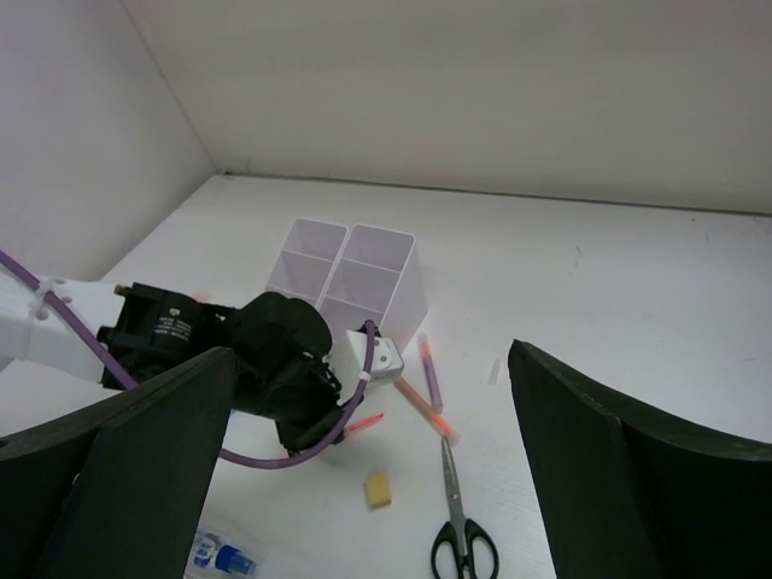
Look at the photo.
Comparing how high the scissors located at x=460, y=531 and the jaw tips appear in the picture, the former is lower.
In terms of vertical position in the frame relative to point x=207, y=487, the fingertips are further up.
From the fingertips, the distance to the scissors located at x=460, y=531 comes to 391 mm.
